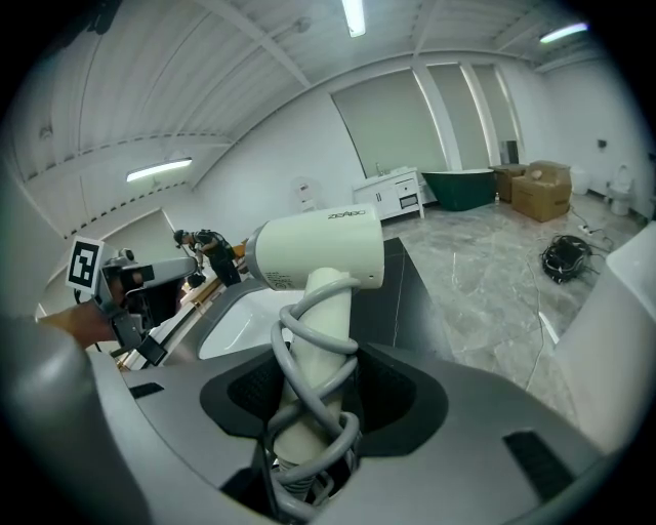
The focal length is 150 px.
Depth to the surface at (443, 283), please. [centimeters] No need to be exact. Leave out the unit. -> 103
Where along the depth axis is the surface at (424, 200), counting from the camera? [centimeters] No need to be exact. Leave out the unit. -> 232
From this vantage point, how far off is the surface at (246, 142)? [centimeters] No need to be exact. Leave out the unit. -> 242
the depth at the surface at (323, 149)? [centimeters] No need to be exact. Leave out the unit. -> 233
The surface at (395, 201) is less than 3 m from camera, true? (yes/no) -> Yes
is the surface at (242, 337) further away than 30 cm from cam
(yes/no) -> Yes
